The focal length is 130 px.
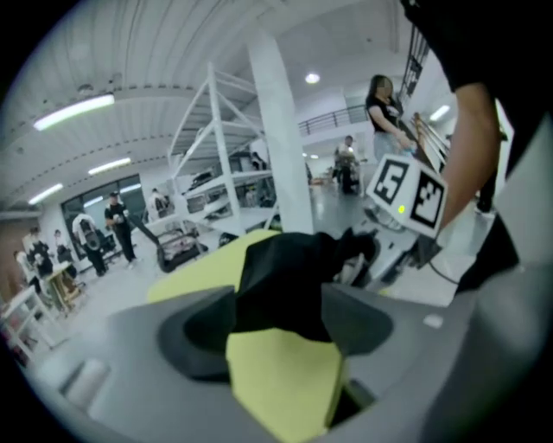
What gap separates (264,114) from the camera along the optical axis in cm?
96.0

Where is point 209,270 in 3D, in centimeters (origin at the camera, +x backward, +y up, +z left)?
(-44.3, -18.3, 26.0)

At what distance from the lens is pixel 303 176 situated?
1.167 meters

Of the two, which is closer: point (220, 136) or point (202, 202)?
point (220, 136)

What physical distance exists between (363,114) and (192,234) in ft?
22.283

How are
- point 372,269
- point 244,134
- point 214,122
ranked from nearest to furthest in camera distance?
point 372,269
point 214,122
point 244,134

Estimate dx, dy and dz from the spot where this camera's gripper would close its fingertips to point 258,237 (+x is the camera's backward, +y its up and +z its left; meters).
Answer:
(-0.542, -0.025, 0.107)

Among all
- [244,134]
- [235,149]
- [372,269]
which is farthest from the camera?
[235,149]

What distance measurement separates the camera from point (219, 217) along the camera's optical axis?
1.413 meters

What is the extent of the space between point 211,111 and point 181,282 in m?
1.675

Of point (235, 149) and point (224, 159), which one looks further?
point (235, 149)

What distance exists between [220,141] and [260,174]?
44.8cm

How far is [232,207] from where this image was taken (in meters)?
0.914

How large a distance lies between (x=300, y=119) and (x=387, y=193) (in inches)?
291.63

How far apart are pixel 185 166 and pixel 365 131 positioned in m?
6.297

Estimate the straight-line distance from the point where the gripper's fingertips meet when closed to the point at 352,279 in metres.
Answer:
0.107

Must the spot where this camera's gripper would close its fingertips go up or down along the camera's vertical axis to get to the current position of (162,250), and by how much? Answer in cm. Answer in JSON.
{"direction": "down", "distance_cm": 19.3}

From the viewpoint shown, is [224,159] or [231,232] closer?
[224,159]

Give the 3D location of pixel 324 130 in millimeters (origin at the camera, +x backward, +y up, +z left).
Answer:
(-5164, 4307, -2162)

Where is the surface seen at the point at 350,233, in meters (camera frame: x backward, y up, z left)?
(-0.212, -0.019, -0.127)

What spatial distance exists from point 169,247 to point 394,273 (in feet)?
4.991

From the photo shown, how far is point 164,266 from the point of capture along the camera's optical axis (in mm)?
882

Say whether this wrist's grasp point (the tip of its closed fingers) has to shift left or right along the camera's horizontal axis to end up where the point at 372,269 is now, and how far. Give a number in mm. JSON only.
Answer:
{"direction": "right", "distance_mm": 109}

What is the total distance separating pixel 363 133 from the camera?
422.7cm

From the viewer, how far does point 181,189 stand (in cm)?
418.6

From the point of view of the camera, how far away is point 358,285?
0.463 feet

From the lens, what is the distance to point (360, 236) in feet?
0.615
